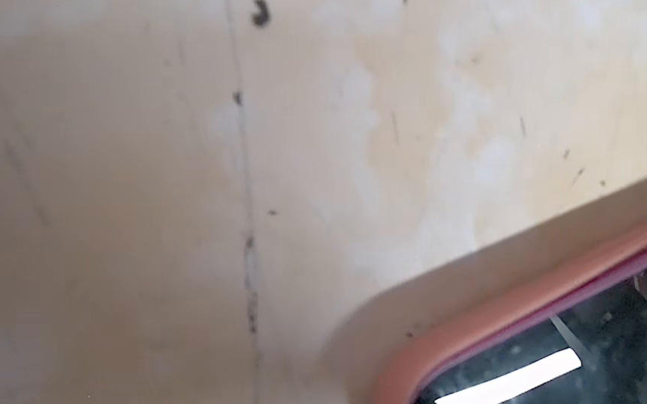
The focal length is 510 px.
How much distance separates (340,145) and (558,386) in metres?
0.06

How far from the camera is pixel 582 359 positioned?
0.283ft

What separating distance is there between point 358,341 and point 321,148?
1.26 inches

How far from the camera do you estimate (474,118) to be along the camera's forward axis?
0.300 ft

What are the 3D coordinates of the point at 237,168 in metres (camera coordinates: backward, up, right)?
(-0.085, 0.005, -0.012)

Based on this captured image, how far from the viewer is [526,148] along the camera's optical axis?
0.09 metres

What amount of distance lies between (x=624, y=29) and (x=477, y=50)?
0.117 ft

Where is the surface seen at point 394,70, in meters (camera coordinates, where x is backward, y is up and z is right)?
(-0.088, 0.021, 0.013)

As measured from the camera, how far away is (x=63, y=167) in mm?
81

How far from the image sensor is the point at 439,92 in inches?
3.54

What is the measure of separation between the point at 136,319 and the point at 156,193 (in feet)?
0.06

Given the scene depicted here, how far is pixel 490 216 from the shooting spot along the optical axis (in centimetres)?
9.4

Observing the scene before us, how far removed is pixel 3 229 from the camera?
81mm

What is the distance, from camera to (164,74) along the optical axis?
0.271ft

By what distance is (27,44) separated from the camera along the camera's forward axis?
0.08m

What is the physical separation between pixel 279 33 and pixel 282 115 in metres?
0.01

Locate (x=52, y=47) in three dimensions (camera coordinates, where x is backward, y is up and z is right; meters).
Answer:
(-0.080, 0.018, -0.033)
